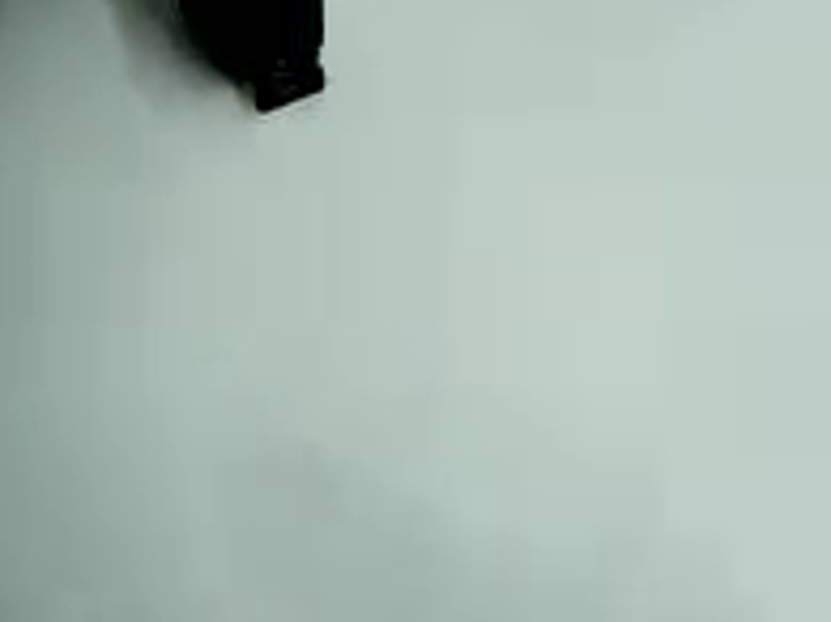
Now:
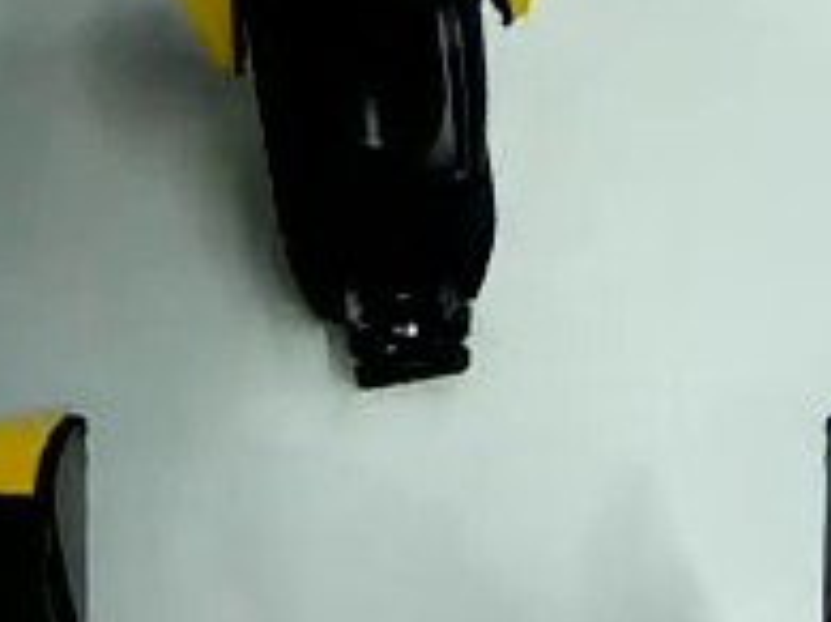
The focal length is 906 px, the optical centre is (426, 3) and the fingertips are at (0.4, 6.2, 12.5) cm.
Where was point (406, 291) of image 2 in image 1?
[275, 43]
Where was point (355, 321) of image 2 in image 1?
[253, 71]
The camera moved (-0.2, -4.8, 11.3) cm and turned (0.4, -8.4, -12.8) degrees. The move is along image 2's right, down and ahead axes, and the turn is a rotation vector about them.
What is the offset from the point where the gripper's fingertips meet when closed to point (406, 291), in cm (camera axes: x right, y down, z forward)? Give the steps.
Match in image 1: (275, 43)
Lens distortion: small
Without the rotation = (275, 43) rotated by (-0.4, 8.4, 12.8) degrees = (402, 29)
Shift in y = 29 - 291 = -262 px
Pixels from centre = 29 - 3 = 26 px
Depth = (focal length * move down - pixels from centre * move ahead) / shift = (906 * (-4.8) - 26 * 11.3) / (-262) = (-4348.8 - 293.8) / (-262) = -4642.6 / (-262) = 17.7 cm
Right of the camera ≈ -0.4 cm
Down from the camera ≈ 5.8 cm
Offset = (right, down, depth) - fingertips = (-0.4, 5.8, 17.7) - (0.4, 6.2, 12.5) = (-0.8, -0.4, 5.2) cm
Between the fingers? no
